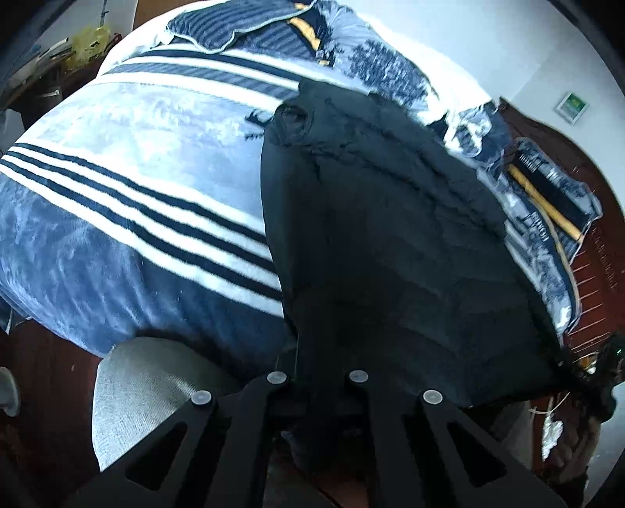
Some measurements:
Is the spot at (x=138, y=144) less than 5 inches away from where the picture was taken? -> no
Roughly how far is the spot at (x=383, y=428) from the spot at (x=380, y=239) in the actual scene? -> 7.9 inches
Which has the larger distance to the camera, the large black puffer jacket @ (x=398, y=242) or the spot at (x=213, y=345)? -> the large black puffer jacket @ (x=398, y=242)
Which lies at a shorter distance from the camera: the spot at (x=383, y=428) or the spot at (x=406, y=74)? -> the spot at (x=383, y=428)
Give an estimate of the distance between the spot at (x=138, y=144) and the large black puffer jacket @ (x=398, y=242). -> 13.6 inches
